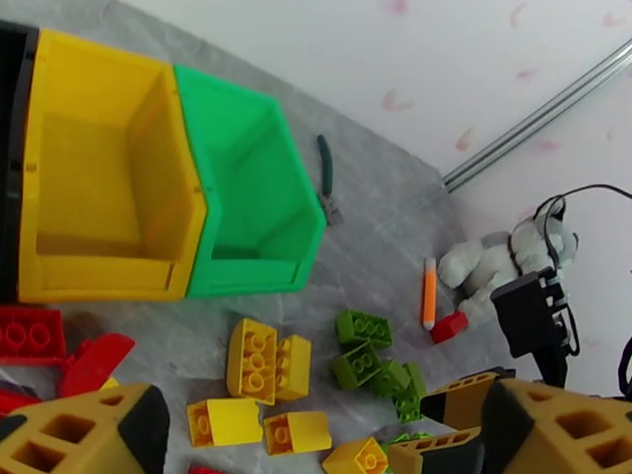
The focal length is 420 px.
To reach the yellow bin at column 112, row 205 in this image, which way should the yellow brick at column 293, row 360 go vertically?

up

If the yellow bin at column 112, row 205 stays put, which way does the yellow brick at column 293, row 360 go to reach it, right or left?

left

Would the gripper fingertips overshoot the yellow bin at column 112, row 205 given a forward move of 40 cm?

yes

